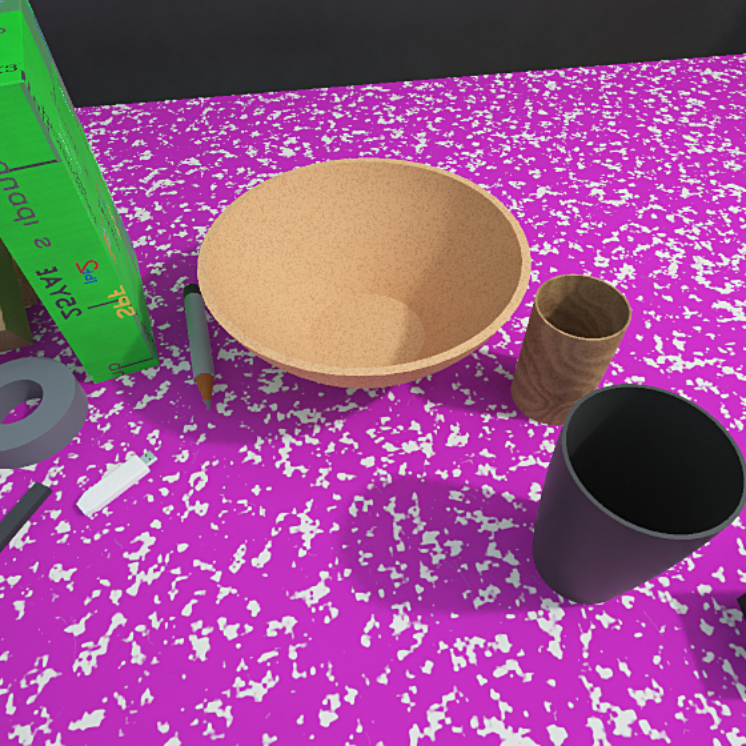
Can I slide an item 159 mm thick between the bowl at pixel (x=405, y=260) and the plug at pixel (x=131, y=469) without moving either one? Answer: no
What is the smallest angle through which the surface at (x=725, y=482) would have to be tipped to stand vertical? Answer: roughly 2 deg
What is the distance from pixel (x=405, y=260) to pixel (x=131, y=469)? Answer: roughly 216 mm
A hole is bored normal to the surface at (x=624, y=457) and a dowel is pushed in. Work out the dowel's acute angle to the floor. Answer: roughly 5 deg
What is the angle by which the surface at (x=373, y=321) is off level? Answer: roughly 0 deg
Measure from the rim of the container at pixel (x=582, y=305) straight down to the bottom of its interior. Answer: roughly 67 mm
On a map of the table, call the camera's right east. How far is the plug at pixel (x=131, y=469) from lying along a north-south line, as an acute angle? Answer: roughly 44 deg
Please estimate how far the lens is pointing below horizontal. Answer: roughly 51 deg
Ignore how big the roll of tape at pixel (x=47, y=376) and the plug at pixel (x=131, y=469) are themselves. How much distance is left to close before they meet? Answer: roughly 39 mm
